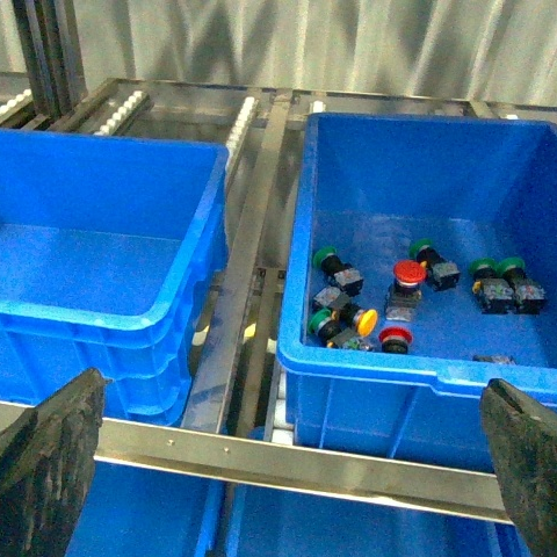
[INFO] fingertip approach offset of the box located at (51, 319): 24 cm
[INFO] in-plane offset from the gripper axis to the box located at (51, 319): Left 17 cm and down 15 cm
